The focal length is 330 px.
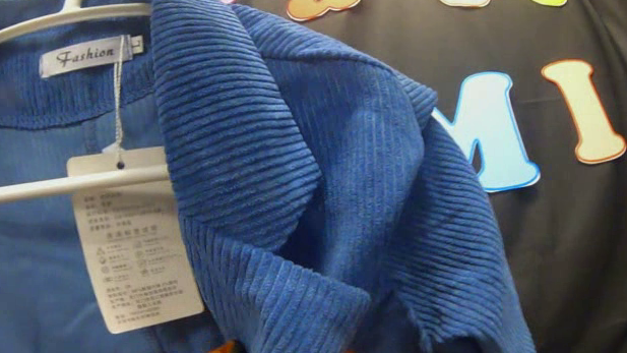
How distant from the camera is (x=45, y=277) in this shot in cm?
10.9

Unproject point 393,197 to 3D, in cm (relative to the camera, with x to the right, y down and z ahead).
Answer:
(3.1, 0.9, 12.2)

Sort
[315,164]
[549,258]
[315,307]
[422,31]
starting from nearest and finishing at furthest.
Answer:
[315,307]
[315,164]
[549,258]
[422,31]

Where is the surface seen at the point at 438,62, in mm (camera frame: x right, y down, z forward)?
(306, -311, 700)

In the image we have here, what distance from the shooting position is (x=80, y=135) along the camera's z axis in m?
0.12

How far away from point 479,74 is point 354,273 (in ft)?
2.45

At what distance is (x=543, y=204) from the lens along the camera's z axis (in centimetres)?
60.2

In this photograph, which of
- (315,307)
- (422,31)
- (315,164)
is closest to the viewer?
(315,307)

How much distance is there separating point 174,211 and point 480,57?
802mm

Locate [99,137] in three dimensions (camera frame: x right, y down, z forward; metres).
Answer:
(-0.098, -0.022, 0.125)

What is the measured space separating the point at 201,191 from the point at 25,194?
8.5 centimetres

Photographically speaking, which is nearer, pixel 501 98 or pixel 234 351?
pixel 234 351

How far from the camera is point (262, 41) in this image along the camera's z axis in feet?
0.43

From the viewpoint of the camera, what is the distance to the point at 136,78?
0.13m

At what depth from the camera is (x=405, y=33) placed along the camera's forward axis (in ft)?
2.40

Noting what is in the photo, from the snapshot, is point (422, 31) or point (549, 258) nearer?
point (549, 258)

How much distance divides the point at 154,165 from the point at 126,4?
0.10 metres

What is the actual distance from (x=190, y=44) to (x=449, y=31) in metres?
0.81

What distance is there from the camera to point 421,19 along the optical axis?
72.4cm

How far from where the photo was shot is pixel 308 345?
9.4 cm

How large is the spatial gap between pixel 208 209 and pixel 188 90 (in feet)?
0.15

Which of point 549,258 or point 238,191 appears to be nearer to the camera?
point 238,191

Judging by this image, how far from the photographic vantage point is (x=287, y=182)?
4.39 inches
